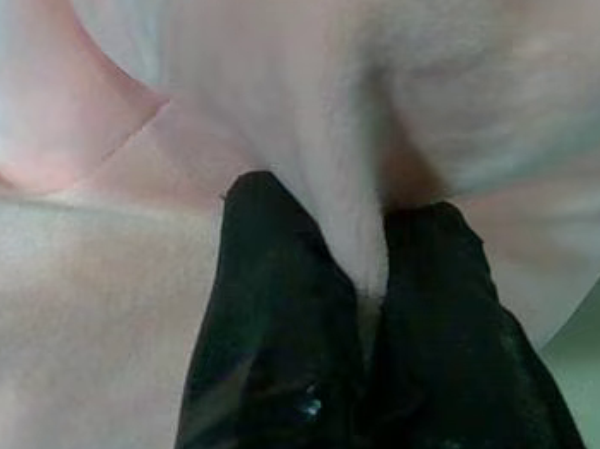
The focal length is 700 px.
The pink pillow at (261, 41) sits 2.5in from the camera.
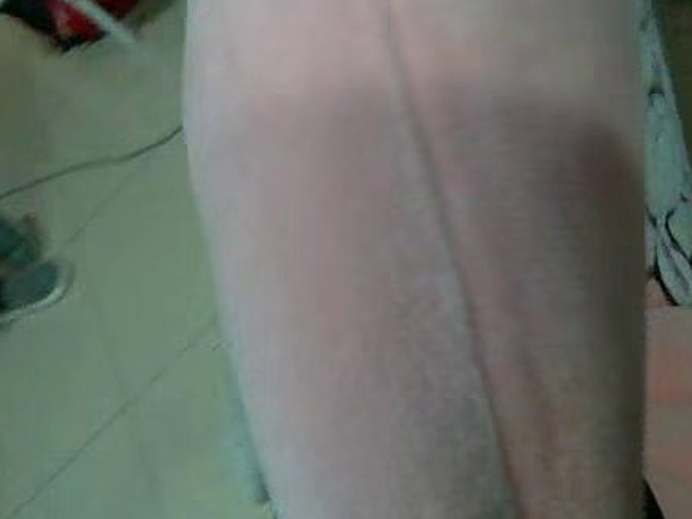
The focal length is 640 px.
Point (472, 488) sits 2.6in from the camera.
